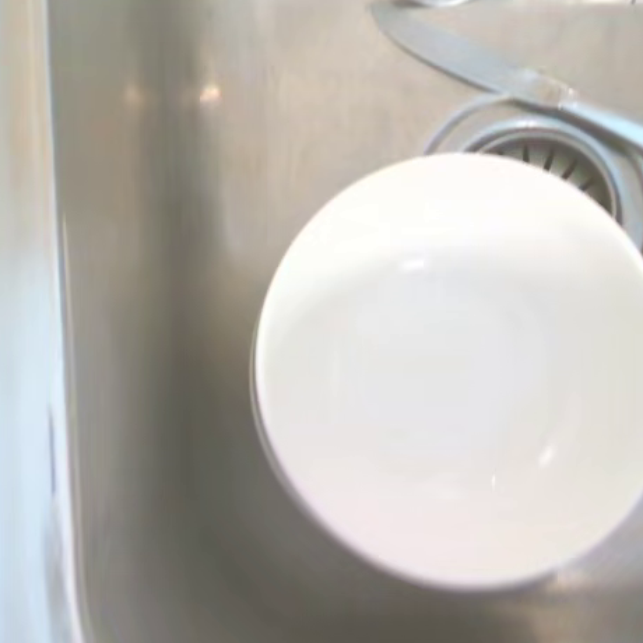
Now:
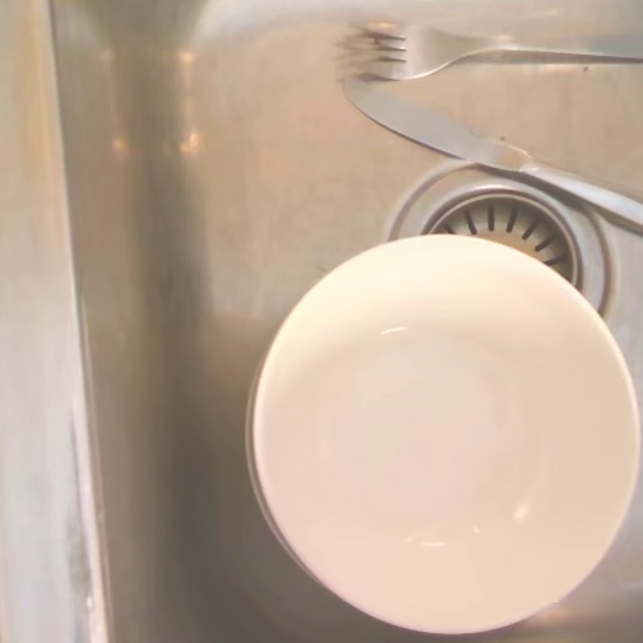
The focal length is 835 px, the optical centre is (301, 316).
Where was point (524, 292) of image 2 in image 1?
[555, 222]
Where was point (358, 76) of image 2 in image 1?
[388, 1]
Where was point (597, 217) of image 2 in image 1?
[640, 160]
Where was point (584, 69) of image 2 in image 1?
[632, 2]
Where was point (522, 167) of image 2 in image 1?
[561, 102]
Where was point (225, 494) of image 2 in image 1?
[231, 436]
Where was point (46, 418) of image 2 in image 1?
[15, 303]
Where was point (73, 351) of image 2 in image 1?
[47, 232]
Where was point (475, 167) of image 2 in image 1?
[511, 102]
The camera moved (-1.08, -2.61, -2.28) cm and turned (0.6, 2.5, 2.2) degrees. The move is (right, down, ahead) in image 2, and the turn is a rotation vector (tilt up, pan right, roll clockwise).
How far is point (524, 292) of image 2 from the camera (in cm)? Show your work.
Match in image 1: (555, 222)
Lens distortion: small
Corrected for the turn = (555, 222) rotated by (-0.6, -2.5, -2.2) degrees = (512, 223)
Shift in y = 223 - 292 = -69 px
Pixels from centre = 223 - 316 = -93 px
Depth = (focal length * move down - pixels from centre * move ahead) / shift = (835 * (-2.61) - (-93) * (-2.28)) / (-69) = (-2179.35 - 212.04) / (-69) = -2391.39 / (-69) = 34.7 cm
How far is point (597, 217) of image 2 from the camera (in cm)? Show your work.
Match in image 1: (640, 160)
Lens distortion: small
Corrected for the turn = (640, 160) rotated by (-0.6, -2.5, -2.2) degrees = (592, 160)
Shift in y = 160 - 217 = -57 px
Pixels from centre = 160 - 316 = -156 px
Depth = (focal length * move down - pixels from centre * move ahead) / shift = (835 * (-2.61) - (-156) * (-2.28)) / (-57) = (-2179.35 - 355.68) / (-57) = -2535.03 / (-57) = 44.5 cm
